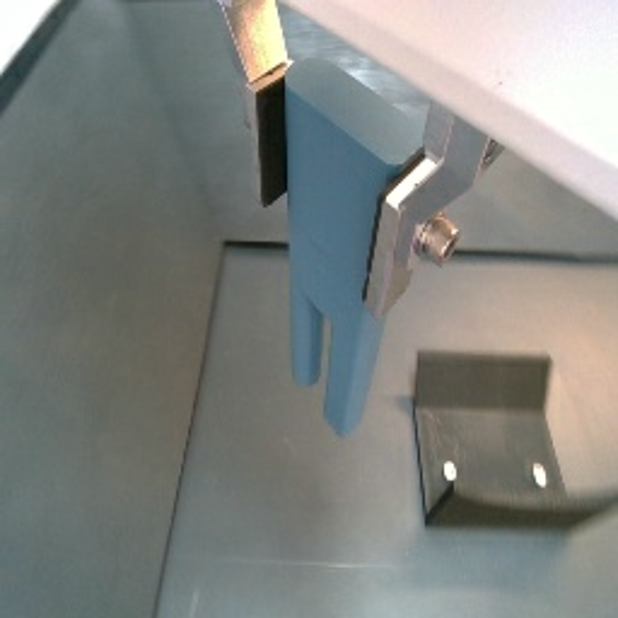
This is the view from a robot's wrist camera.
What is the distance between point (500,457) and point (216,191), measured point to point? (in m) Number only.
0.352

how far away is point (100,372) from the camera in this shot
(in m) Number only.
0.293

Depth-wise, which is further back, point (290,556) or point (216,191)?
point (216,191)

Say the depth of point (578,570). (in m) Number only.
0.294

